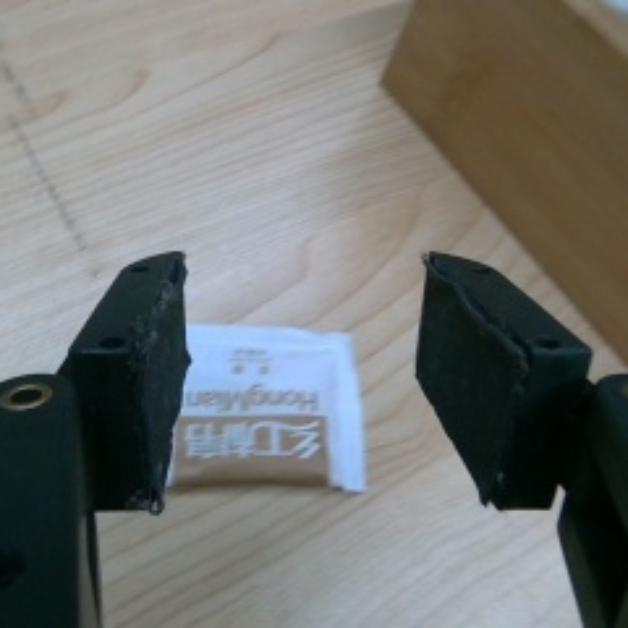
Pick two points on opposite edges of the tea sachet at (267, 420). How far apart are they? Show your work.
Real span ≈ 4.7 cm
Edges: (266, 480), (271, 328)
Span in the image = √((271 − 266)² + (480 − 328)²) = 152 px
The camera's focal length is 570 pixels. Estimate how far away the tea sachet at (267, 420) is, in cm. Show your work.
Distance = focal length × real span ÷ span in the image = 570 × 4.7 ÷ 152 = 17.6 cm
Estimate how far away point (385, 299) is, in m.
0.19
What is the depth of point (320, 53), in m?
0.25
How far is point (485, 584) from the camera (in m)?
0.16
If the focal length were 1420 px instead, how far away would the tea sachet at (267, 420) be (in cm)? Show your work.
Distance = focal length × real span ÷ span in the image = 1420 × 4.7 ÷ 152 = 43.9 cm
